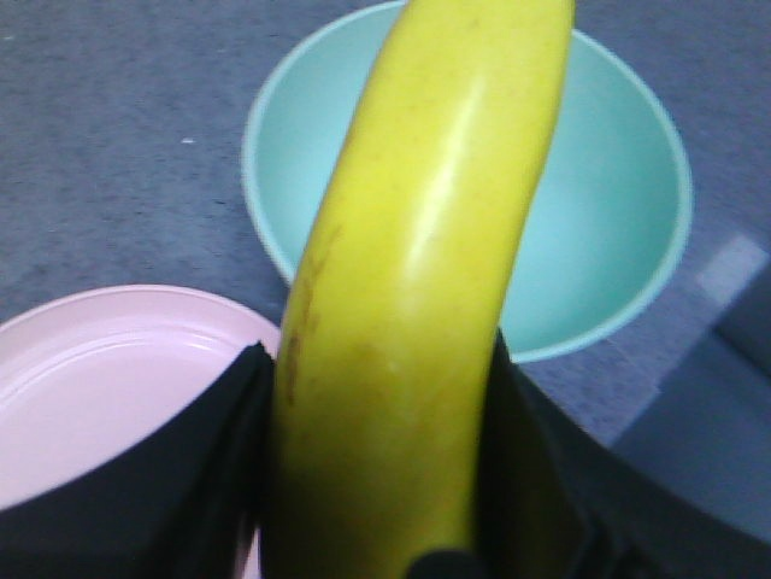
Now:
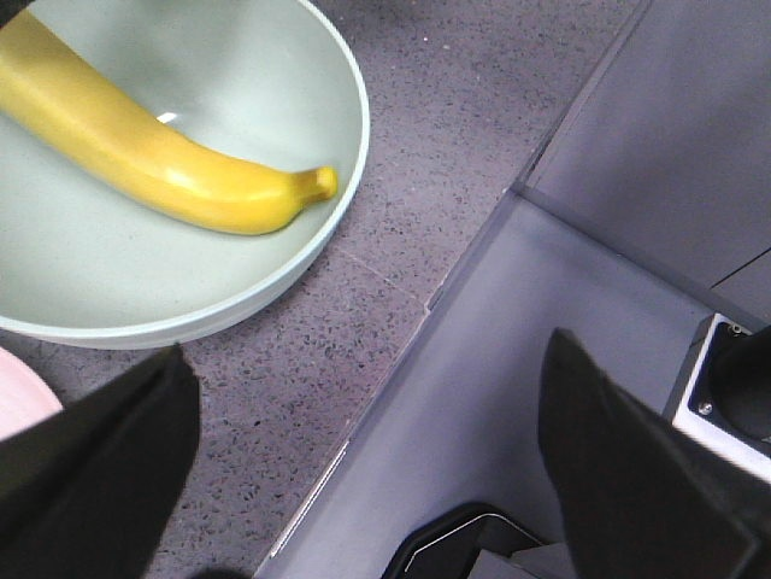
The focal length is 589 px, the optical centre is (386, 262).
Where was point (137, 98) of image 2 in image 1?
hidden
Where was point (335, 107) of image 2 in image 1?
[627, 179]
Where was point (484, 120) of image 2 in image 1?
[728, 208]
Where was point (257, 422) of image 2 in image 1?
hidden
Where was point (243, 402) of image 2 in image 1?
hidden
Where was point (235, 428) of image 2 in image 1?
hidden
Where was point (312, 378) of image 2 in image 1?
hidden
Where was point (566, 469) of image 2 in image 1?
on the gripper
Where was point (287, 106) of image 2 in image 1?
[560, 164]
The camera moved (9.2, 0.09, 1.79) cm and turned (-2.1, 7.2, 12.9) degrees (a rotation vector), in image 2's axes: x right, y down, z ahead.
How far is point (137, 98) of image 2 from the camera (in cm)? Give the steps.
In image 1: hidden, so can't triangulate
Depth by eye ≈ 32.8 cm
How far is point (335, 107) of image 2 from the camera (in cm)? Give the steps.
In image 1: (627, 179)
Lens distortion: small
Without the rotation = (627, 179) rotated by (2.1, -7.2, -12.9) degrees = (521, 119)
Parallax in x = 521 - 335 = 186 px
Pixels from centre = 521 - 386 = 135 px
Depth = (focal length * move right - pixels from centre * move ahead) / parallax = (589 * 9.2 - 135 * 1.79) / 186 = (5418.8 - 241.65) / 186 = 5177.15 / 186 = 27.8 cm
